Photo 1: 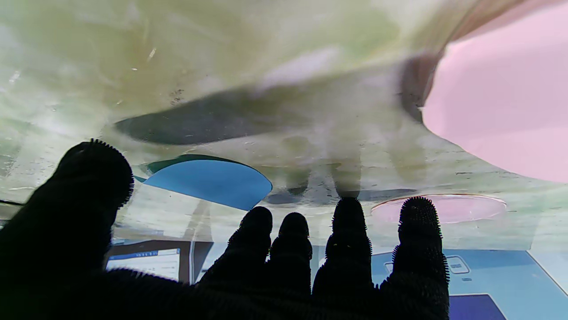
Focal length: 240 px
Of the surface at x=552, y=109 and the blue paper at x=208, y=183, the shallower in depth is the surface at x=552, y=109.
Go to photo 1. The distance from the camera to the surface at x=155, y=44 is 60 mm.
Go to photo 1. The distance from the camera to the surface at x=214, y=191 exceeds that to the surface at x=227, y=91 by 89 mm.
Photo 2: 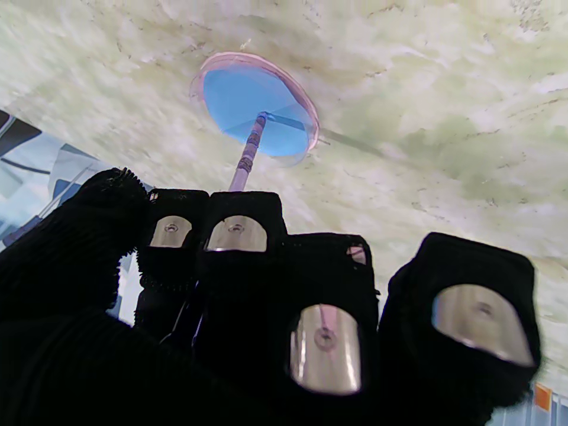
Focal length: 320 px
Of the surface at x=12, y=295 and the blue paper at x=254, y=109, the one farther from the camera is the blue paper at x=254, y=109.
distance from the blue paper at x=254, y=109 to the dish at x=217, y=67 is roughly 34 mm
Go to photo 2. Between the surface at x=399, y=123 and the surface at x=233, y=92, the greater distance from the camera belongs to the surface at x=233, y=92.
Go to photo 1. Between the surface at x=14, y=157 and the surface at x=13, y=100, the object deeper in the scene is the surface at x=14, y=157.
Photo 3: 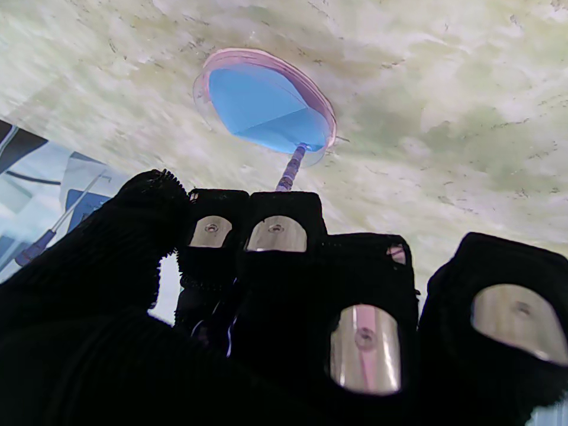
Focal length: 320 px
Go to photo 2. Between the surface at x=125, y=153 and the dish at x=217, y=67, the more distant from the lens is the surface at x=125, y=153.
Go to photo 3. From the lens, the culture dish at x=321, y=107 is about 177 mm away.
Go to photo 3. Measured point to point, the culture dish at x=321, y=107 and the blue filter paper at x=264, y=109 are 38 mm apart.
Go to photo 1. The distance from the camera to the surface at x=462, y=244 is 348 mm.
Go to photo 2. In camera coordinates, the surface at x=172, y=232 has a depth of 88 mm.
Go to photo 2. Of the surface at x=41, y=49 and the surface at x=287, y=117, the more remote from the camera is the surface at x=41, y=49.
